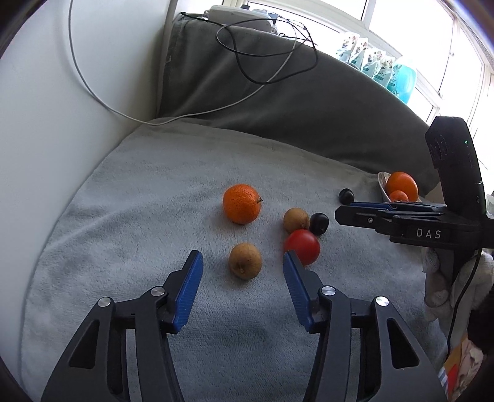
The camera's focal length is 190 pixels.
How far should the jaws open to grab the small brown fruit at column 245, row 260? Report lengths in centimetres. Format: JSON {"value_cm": 2.6}
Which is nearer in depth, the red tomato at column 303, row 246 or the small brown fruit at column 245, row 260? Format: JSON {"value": "small brown fruit"}
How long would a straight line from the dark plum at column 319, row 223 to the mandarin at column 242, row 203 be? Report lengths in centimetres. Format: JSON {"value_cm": 8.7}
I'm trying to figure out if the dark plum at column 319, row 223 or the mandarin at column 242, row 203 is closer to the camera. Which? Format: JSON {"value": "mandarin"}
